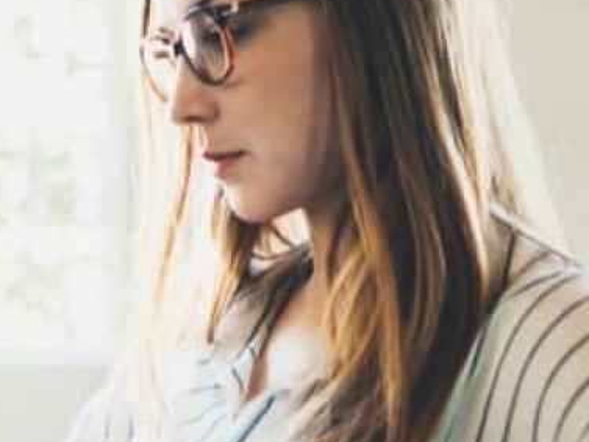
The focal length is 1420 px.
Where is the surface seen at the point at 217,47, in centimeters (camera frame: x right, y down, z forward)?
(-5, -11, 95)

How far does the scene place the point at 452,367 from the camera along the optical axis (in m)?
0.88

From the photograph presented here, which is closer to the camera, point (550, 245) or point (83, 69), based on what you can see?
point (550, 245)

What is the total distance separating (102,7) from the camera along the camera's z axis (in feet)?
7.38

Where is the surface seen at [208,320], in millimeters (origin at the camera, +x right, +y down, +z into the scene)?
(-68, 80, 1137)

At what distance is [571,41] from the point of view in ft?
8.01

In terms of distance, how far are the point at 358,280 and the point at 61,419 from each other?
54.4 inches

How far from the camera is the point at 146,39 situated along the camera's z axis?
1.07m

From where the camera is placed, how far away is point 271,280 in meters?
1.13

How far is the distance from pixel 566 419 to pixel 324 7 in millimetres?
297

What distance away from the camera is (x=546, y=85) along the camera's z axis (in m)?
2.43

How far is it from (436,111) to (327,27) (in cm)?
9

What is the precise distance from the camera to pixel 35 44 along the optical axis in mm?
2232

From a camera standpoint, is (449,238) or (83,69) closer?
(449,238)

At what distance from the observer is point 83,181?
226 centimetres

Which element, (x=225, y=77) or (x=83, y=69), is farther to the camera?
(x=83, y=69)

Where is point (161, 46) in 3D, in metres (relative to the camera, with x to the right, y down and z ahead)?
(-0.09, -0.12, 1.02)

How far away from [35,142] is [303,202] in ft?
4.36

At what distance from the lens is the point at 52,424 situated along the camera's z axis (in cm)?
222

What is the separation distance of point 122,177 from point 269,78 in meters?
1.35

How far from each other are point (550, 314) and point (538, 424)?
7 cm
